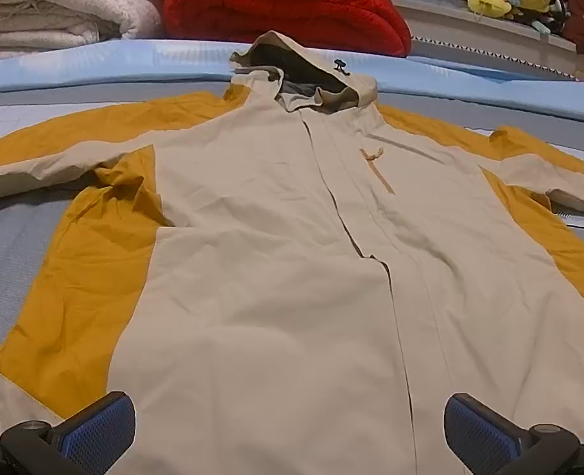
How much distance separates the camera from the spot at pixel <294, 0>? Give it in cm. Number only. 97.8
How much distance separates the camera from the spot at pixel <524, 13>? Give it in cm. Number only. 151.5
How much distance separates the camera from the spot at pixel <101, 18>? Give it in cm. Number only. 96.8
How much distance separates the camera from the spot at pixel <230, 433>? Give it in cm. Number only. 28.6
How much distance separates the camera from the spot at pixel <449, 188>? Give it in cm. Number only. 61.1
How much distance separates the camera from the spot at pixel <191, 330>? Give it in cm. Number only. 35.6
